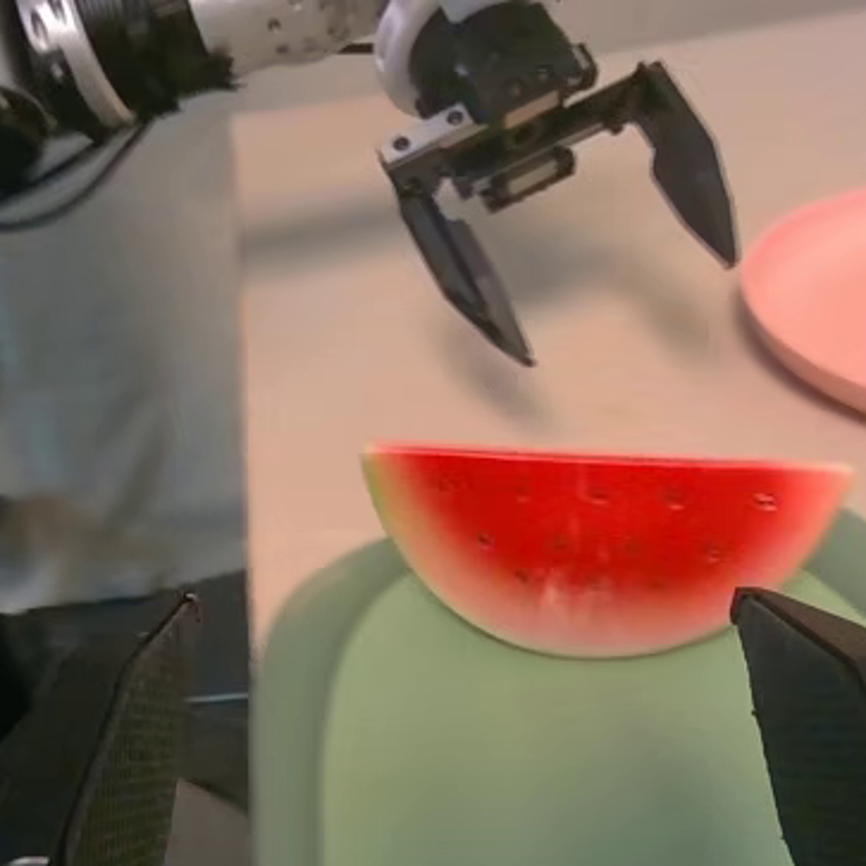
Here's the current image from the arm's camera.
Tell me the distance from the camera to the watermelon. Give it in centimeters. around 26.0 cm
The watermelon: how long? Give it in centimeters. around 11.1 cm
